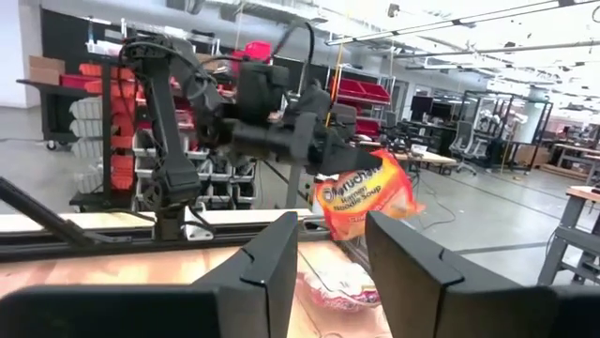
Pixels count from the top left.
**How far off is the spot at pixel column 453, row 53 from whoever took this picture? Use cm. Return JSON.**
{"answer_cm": 535.5}

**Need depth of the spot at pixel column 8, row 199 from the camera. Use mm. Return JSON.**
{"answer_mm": 457}

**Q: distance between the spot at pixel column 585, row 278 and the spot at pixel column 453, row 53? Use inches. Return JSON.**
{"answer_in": 168.4}

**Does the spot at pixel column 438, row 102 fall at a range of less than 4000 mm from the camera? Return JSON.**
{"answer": false}

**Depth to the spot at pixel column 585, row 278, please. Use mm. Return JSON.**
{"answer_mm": 2267}

